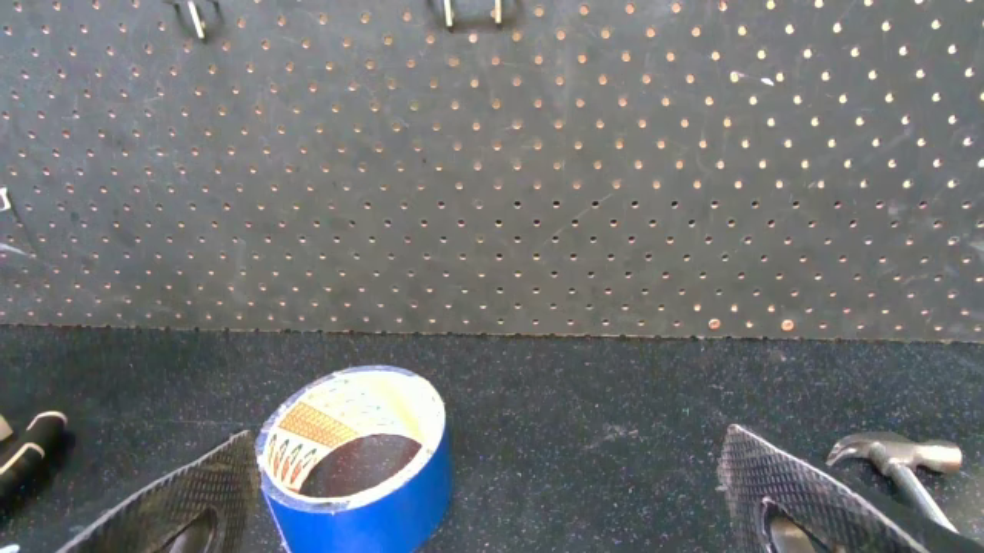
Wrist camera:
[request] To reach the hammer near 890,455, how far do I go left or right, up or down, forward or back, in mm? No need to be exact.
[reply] 208 mm to the right, 131 mm down, 118 mm forward
